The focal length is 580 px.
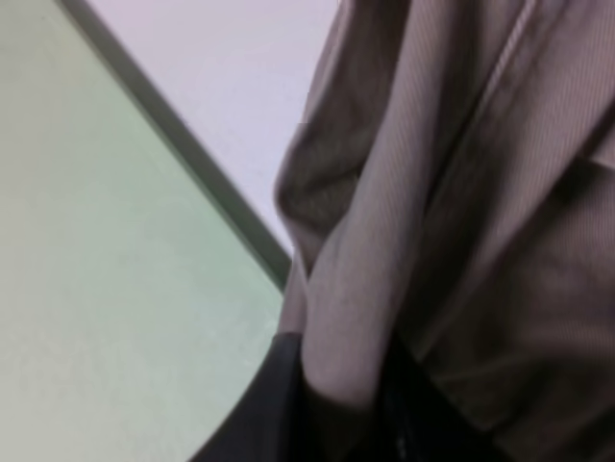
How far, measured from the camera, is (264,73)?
0.763 ft

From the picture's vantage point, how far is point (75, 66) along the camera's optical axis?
0.266 meters

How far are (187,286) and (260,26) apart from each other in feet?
0.355

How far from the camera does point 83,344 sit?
0.845 ft

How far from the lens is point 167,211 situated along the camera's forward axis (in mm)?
244

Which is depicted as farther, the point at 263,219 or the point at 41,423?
the point at 41,423

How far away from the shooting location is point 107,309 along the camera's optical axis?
0.253 metres

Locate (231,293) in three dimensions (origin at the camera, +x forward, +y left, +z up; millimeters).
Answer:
(232, 30, -26)

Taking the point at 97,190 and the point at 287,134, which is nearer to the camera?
the point at 287,134

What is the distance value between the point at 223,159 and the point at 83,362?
109 mm

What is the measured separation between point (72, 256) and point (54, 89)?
77 mm

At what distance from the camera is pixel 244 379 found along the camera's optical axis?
0.228m

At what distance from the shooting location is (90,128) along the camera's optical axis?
0.854 ft

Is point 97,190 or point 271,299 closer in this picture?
point 271,299

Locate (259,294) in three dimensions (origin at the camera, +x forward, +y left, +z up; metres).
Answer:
(0.227, 0.018, -0.025)

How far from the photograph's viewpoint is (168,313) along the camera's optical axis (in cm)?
24.2

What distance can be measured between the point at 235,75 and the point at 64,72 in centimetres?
8.7

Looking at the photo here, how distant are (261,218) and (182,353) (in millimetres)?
65

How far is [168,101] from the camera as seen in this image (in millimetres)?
248

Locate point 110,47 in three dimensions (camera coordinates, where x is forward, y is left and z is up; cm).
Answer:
(26.0, 8.6, 8.0)

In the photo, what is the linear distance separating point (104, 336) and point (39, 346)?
0.119 feet
